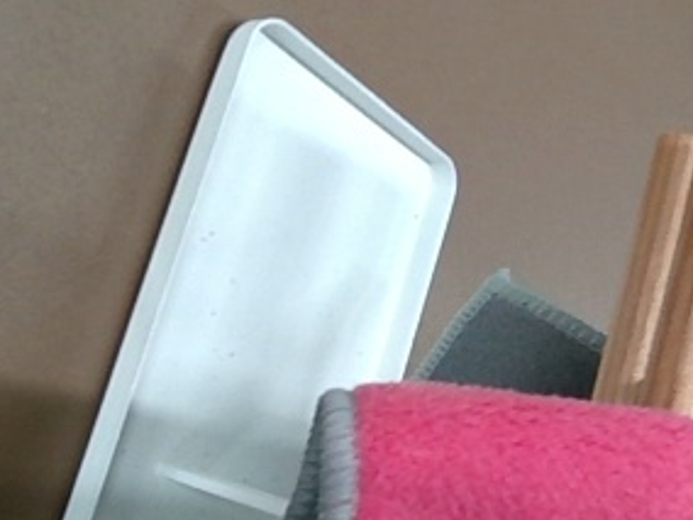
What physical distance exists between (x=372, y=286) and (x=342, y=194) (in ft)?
0.111

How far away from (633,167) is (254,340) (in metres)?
0.265

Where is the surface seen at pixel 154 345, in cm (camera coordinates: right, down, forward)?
(-4.8, 2.2, 24.6)

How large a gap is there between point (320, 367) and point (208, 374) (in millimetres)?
45

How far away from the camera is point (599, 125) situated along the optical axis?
16.94 inches

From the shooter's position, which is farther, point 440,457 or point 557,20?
point 557,20

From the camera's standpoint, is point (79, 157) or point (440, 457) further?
point (79, 157)

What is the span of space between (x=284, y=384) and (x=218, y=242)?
0.050 m

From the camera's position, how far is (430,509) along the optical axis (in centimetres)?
15.3

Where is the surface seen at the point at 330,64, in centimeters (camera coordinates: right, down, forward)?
(-0.4, -5.5, 27.2)

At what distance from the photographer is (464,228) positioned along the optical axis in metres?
0.351

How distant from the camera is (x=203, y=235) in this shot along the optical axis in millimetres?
254

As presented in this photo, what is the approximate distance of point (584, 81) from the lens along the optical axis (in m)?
0.414

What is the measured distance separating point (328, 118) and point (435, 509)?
0.156 meters

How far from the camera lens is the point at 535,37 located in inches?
14.79

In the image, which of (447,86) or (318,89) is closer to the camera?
(318,89)

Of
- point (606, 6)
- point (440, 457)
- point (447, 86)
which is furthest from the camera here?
point (606, 6)

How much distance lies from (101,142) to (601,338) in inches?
5.59

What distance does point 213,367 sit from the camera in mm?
262

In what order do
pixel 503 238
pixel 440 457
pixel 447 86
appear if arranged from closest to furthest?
pixel 440 457, pixel 447 86, pixel 503 238

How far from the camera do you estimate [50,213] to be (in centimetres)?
21.9

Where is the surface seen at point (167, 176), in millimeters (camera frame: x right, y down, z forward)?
(-44, -20, 243)

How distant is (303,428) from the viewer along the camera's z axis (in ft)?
0.957
